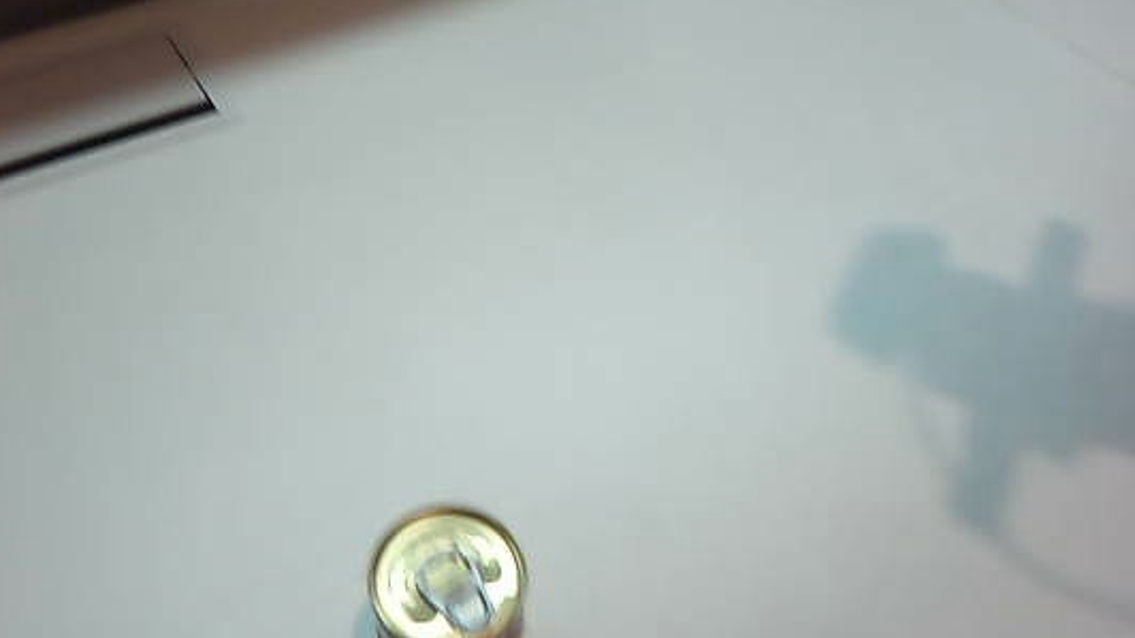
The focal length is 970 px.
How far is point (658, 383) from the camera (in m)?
0.470
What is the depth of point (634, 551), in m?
0.414
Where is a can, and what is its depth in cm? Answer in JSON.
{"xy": [449, 572], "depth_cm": 32.8}
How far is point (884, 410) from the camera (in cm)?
46.0
